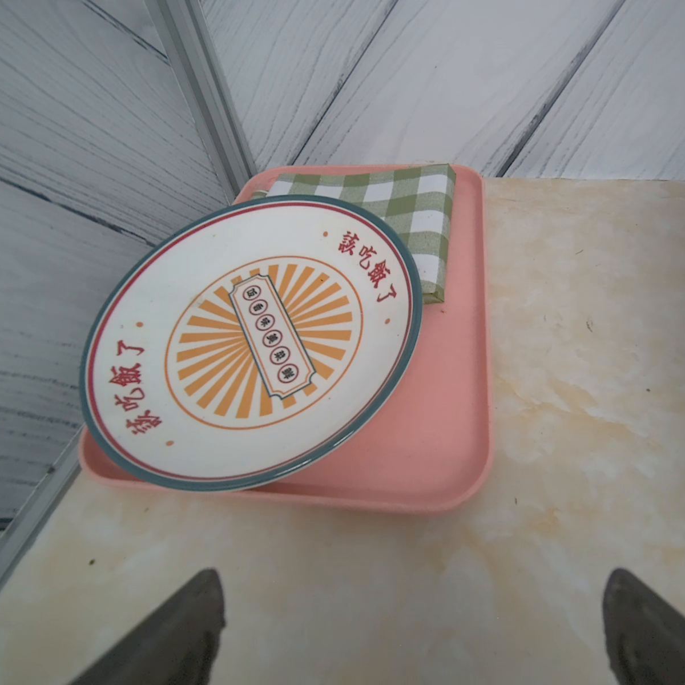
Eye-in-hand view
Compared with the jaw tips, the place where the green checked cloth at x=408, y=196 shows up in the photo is higher.
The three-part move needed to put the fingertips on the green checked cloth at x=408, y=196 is 8 mm right, 58 mm up and 277 mm forward.
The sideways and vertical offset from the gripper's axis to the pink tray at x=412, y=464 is 7 mm right and 45 mm down.
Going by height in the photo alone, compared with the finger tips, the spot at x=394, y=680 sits lower.
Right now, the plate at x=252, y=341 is 180 mm from the gripper tips.
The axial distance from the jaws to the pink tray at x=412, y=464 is 90 mm.
